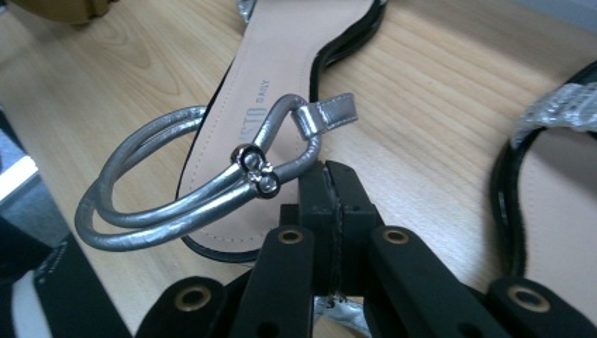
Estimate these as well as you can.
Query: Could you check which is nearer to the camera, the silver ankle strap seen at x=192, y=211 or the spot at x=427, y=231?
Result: The silver ankle strap seen at x=192, y=211
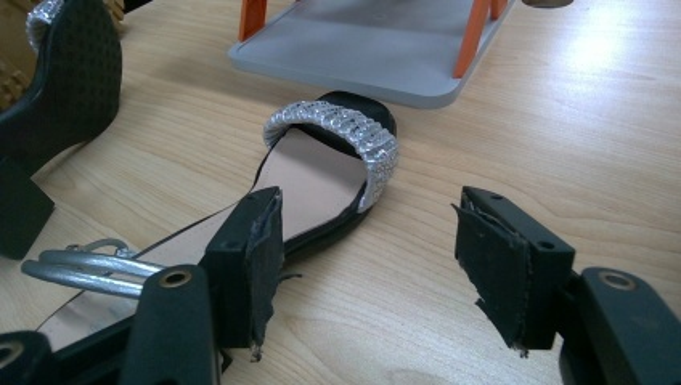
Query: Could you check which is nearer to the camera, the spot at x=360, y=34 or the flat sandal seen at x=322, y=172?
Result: The flat sandal seen at x=322, y=172
